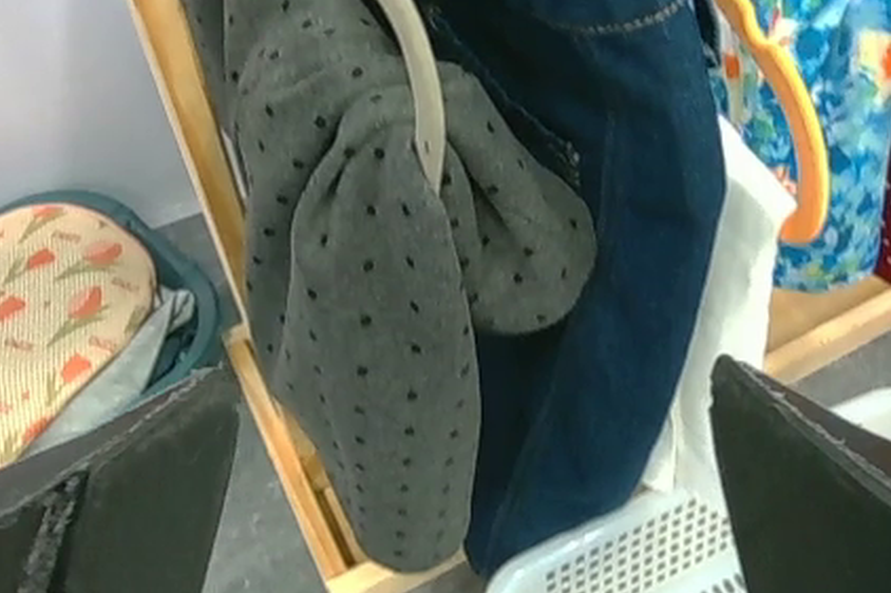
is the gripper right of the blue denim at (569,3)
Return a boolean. false
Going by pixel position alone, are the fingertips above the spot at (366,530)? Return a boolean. True.
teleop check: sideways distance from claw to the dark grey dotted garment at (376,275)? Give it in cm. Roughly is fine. 3 cm left, roughly.
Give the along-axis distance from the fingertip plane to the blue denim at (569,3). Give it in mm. 147 mm along the approach axis.
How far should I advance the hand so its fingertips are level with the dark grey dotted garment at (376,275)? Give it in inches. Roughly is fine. The dark grey dotted garment at (376,275) is 4 in ahead.
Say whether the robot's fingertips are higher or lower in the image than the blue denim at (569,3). In the image, the robot's fingertips appear lower than the blue denim at (569,3).
